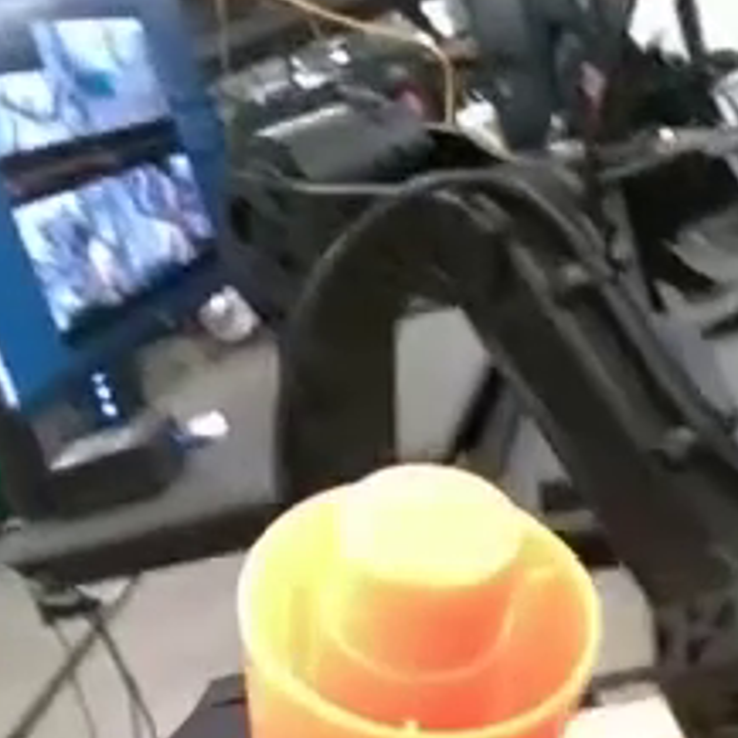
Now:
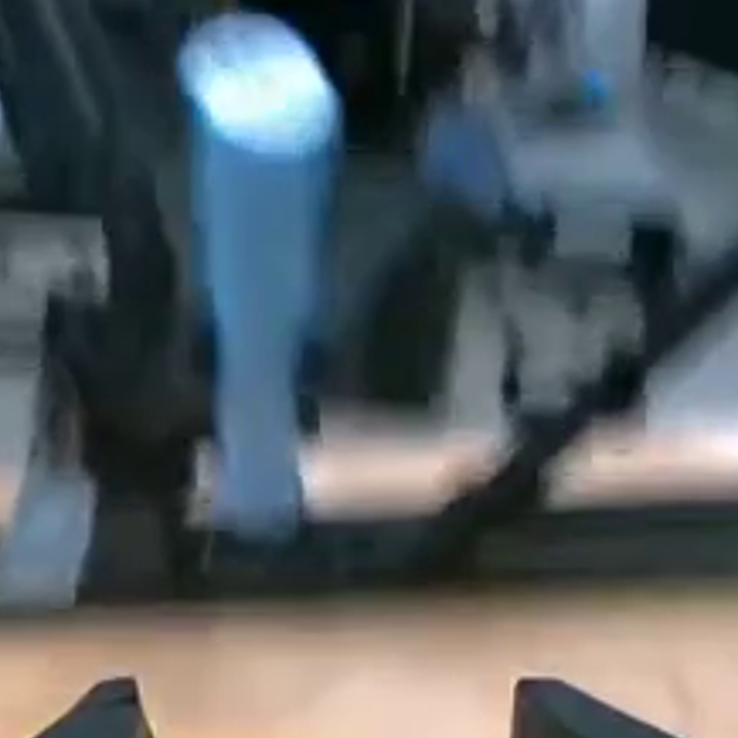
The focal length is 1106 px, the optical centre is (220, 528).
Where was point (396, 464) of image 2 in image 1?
[615, 731]
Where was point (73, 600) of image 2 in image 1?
out of view
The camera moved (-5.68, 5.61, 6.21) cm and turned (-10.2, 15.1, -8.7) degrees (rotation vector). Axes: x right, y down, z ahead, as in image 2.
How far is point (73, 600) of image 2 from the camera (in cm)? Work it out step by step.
In image 1: out of view, so can't triangulate
Depth by eye ~ 54.5 cm
